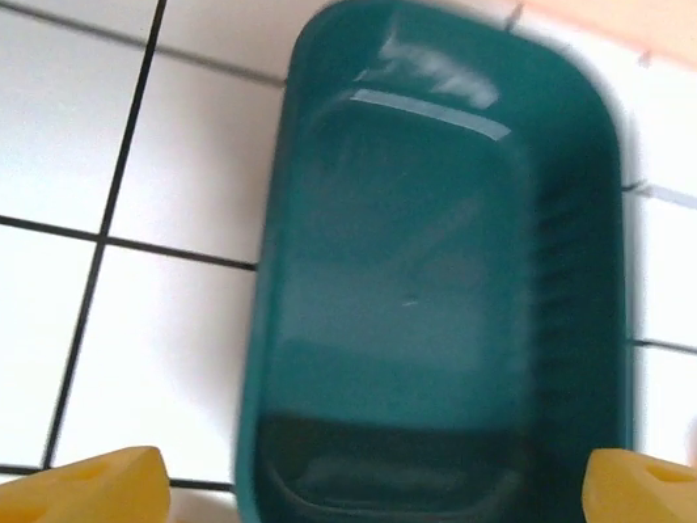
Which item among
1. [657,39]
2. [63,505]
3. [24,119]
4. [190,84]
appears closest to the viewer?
[63,505]

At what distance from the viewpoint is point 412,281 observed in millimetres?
268

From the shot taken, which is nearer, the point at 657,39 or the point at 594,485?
the point at 594,485

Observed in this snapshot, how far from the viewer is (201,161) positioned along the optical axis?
256 mm

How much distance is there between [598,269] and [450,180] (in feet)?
0.30

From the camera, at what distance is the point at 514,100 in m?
0.27

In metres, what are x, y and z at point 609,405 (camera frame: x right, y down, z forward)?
(0.115, 0.064, 0.221)

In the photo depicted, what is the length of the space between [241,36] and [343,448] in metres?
0.22

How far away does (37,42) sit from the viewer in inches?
9.78

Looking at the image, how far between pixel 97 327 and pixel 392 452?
0.15 metres

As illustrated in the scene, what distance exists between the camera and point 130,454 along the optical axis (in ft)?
0.28

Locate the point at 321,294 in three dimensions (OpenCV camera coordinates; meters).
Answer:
(-0.013, 0.016, 0.254)

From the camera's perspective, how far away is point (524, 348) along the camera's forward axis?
272 millimetres

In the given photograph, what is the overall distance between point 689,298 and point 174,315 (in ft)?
1.01

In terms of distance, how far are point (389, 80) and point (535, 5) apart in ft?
0.42

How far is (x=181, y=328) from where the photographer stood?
9.31 inches

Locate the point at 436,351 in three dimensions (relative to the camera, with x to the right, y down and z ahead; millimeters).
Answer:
(46, 46, 263)

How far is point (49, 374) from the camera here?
0.22 m

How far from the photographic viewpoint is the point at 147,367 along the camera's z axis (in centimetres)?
22.9

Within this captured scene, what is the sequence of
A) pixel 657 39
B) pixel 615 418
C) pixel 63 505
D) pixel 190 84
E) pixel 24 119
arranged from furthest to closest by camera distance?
pixel 657 39, pixel 190 84, pixel 24 119, pixel 615 418, pixel 63 505

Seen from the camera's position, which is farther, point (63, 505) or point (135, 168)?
point (135, 168)

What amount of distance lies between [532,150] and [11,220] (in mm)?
257
